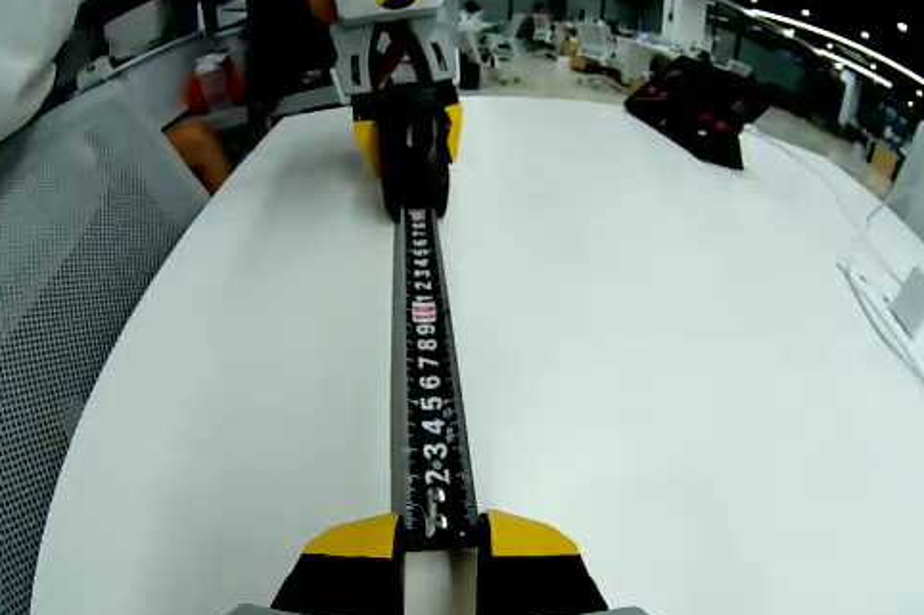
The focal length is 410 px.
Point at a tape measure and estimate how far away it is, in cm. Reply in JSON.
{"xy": [434, 487], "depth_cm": 12.3}
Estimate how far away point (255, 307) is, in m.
0.21
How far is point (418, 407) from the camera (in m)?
0.15
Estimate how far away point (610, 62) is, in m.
3.47
